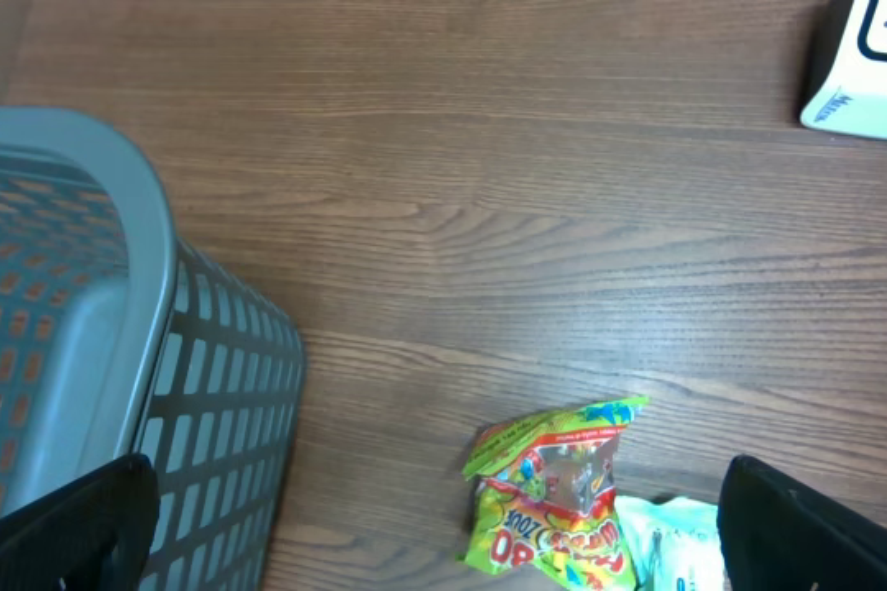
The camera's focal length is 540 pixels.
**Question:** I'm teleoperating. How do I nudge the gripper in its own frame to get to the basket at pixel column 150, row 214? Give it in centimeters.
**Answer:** 10.2 cm left, 1.4 cm up, 11.7 cm forward

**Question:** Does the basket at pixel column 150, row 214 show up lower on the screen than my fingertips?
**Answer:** no

